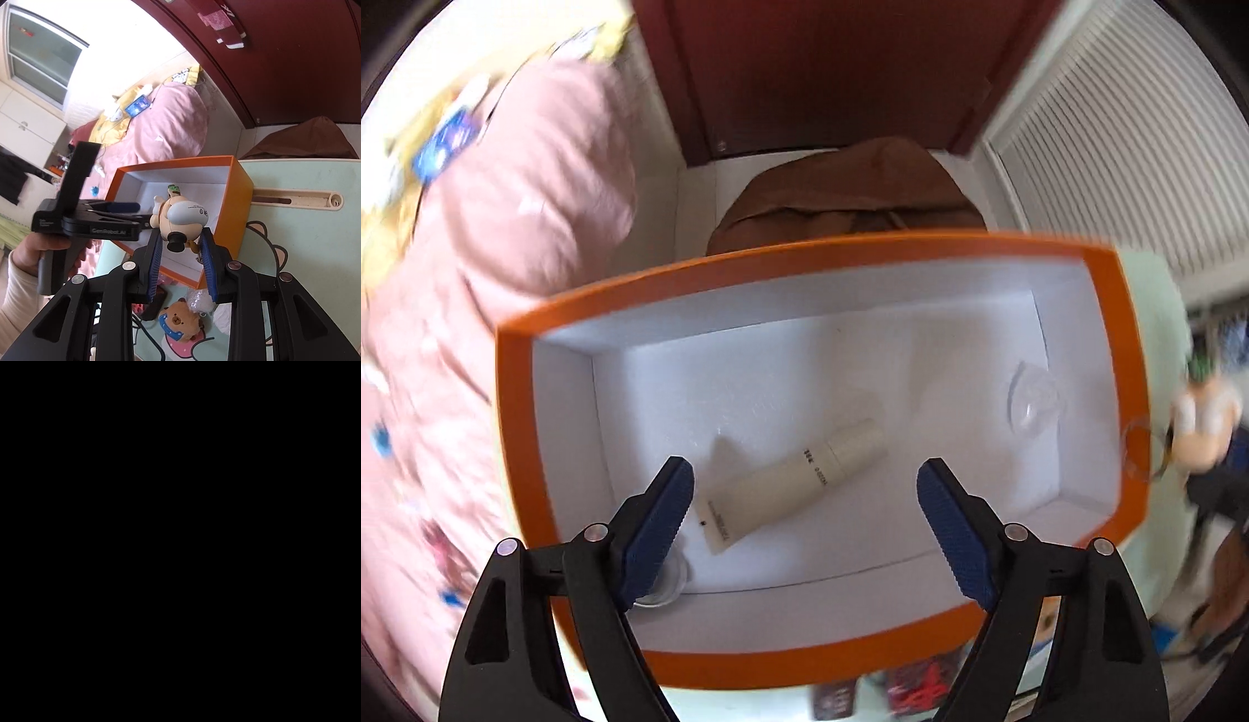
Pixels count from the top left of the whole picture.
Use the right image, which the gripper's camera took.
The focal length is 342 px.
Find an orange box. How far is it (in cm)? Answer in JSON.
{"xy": [528, 422], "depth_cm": 9.0}
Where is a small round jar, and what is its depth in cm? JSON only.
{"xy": [664, 584], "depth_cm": 12.3}
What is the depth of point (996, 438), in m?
0.150
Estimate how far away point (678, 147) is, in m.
0.668
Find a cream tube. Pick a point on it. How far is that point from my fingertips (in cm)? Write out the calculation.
Where the fingertips would meet: pixel (802, 460), depth ≈ 13.1 cm
Cream tube: pixel (799, 478), depth ≈ 13.8 cm
Ahead = object depth − fingertip depth = 13.8 − 13.1 = 0.7 cm
Right of the fingertips ≈ -0.1 cm
Down from the fingertips ≈ 1.0 cm
Total distance = √(ahead² + right² + down²) = √(0.7² + (-0.1)² + 1.0²) = 1.2 cm
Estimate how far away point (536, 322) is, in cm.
9.1
